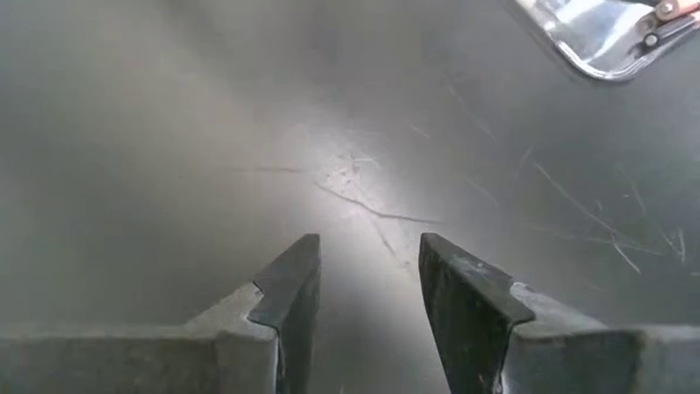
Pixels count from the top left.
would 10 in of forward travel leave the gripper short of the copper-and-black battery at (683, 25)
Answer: no
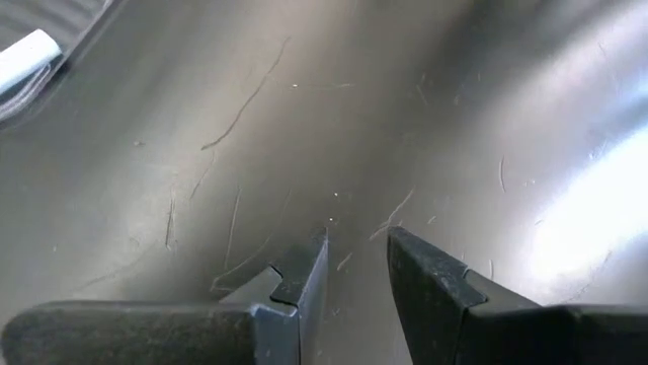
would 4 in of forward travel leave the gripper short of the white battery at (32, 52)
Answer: no
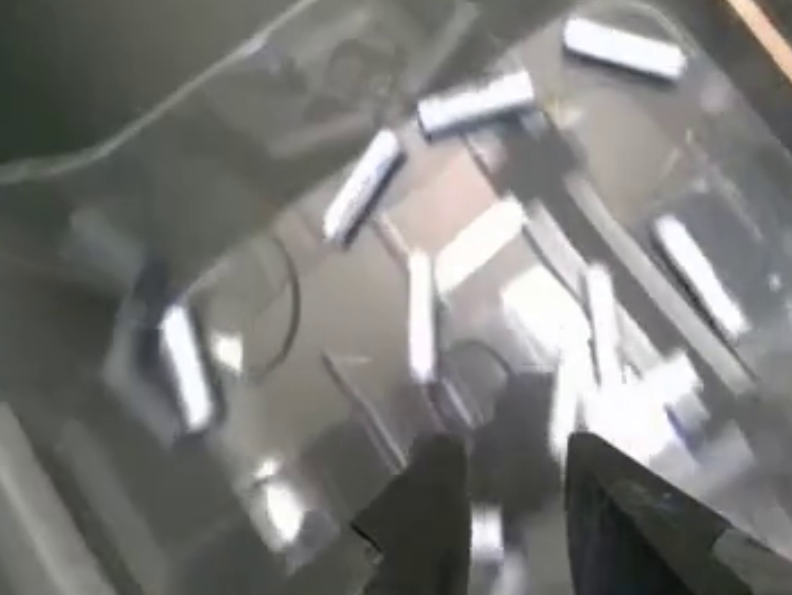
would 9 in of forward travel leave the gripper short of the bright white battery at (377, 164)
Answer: no
